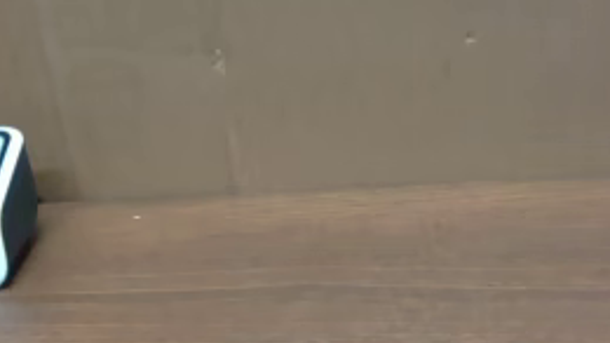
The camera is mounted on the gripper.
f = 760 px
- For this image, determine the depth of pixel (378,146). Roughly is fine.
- 63 cm
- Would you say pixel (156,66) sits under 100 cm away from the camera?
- yes
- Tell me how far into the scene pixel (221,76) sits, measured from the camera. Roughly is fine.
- 62 cm
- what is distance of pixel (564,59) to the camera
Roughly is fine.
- 58 cm
